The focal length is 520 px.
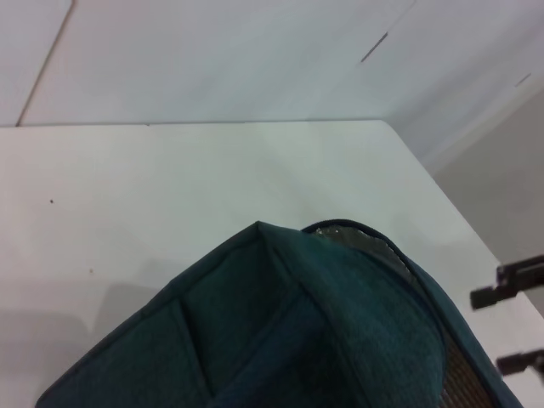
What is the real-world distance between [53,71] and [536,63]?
38.83 inches

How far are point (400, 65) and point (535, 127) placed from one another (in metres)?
0.839

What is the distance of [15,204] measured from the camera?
349 mm

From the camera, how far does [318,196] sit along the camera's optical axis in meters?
0.592

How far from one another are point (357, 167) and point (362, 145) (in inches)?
2.30

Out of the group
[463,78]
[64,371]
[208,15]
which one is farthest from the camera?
[463,78]

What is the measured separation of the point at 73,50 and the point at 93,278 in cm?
15.4

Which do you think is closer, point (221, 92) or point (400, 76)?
point (221, 92)

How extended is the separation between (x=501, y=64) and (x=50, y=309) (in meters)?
0.857

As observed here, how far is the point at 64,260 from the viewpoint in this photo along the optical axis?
1.137ft

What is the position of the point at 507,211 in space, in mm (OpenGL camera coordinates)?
(651, -13, -1411)

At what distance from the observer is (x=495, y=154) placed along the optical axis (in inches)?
54.91

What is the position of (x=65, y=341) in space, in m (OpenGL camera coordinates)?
(-0.121, -0.081, -0.315)

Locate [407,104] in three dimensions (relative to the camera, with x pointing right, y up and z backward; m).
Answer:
(0.224, 0.161, -0.827)

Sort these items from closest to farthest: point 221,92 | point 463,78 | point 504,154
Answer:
point 221,92 < point 463,78 < point 504,154

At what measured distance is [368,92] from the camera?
692mm

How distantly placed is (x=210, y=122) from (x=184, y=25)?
16.4cm

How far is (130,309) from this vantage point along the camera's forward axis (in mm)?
354

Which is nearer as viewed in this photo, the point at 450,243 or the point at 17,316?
the point at 17,316

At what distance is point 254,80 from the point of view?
50.9cm

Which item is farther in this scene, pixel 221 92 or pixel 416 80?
pixel 416 80

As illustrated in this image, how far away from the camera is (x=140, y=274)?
37.7 cm

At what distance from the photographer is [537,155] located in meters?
1.345
